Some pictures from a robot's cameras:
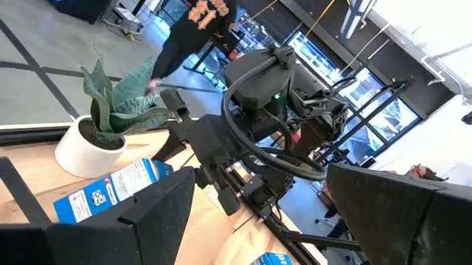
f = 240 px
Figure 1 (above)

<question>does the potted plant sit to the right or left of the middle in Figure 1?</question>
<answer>left</answer>
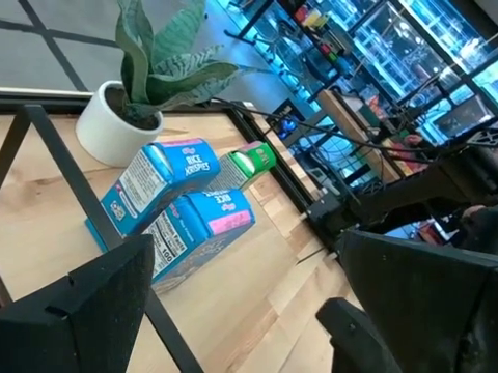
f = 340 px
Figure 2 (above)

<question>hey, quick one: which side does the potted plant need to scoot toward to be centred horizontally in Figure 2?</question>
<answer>right</answer>
